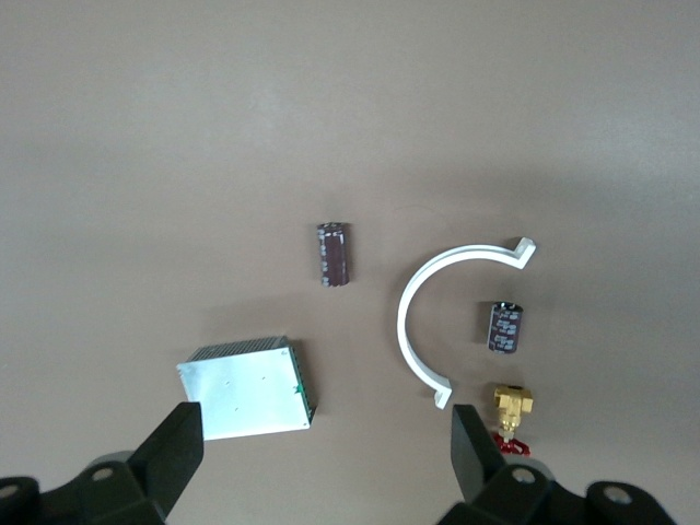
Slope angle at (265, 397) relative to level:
0°
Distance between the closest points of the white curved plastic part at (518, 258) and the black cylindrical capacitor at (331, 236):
5.6cm
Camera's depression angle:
74°
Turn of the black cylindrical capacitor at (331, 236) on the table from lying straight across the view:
86°
